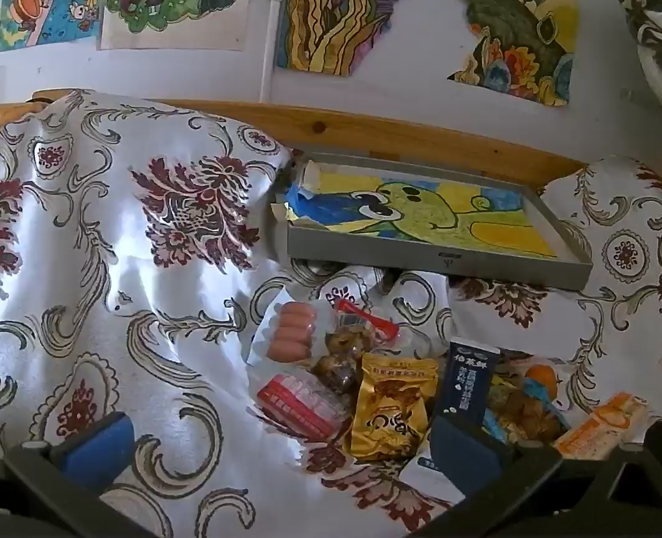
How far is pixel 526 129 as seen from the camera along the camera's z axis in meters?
0.76

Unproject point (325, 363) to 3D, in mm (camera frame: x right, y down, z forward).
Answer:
(-4, 72, 349)

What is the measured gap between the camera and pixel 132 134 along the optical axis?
0.49 metres

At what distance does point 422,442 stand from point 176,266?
0.855ft

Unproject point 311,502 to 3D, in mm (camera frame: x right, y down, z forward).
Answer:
(-8, 122, 222)

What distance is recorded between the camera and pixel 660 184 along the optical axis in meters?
0.53

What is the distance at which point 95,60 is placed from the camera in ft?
2.27

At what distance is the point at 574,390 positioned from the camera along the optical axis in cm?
38.4

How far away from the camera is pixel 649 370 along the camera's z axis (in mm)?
370

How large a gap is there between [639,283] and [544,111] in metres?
0.42

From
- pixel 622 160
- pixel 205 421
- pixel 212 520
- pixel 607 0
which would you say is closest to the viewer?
pixel 212 520

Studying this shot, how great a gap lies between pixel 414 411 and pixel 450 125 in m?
0.58

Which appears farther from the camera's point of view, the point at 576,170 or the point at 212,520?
the point at 576,170

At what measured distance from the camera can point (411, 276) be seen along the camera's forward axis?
1.567 ft

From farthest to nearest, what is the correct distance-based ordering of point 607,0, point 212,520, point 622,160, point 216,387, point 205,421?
1. point 607,0
2. point 622,160
3. point 216,387
4. point 205,421
5. point 212,520

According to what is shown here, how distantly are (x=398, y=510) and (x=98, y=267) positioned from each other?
0.884 feet

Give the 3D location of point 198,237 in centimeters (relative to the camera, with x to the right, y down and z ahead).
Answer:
(-12.8, -3.2, 43.8)

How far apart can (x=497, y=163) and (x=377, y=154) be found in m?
0.20

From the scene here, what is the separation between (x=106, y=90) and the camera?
27.98 inches

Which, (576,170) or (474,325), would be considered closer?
(474,325)

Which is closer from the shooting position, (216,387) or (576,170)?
(216,387)

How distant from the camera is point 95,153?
0.43 metres

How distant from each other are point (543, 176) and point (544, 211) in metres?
0.13
